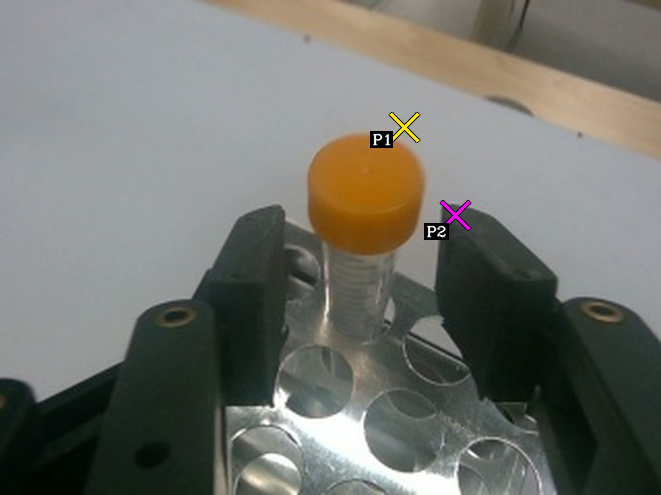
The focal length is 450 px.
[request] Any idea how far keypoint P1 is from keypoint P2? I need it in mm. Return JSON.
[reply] {"answer_mm": 198}
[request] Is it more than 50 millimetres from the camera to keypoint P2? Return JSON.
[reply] {"answer": true}
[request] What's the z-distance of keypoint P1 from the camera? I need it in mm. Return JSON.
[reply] {"answer_mm": 282}
